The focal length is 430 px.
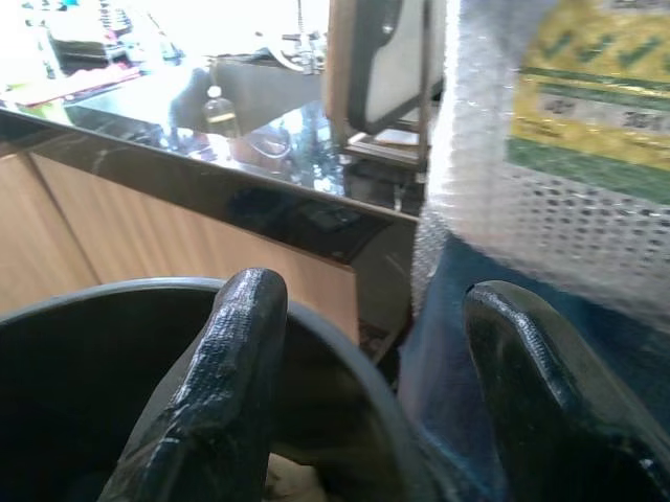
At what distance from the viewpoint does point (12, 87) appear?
1.037m

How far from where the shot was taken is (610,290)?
207mm

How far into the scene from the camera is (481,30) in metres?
0.179

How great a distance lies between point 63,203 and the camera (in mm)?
1021

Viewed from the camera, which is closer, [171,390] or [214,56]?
[171,390]

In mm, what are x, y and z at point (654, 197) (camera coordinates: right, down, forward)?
(125, -21, 168)

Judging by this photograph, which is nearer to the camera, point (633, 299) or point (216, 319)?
point (216, 319)

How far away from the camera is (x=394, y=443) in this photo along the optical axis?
141mm

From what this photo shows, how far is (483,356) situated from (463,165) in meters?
0.156

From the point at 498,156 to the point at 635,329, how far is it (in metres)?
0.109

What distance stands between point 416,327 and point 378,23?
0.275m

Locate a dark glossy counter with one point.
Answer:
[209, 178]

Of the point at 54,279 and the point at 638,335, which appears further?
the point at 54,279

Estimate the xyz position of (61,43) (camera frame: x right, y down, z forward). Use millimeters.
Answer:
(-789, -584, 1194)

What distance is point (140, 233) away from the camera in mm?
861

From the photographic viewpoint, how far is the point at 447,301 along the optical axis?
1.072ft

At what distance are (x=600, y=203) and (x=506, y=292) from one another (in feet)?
0.419

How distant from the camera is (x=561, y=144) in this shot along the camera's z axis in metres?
0.180
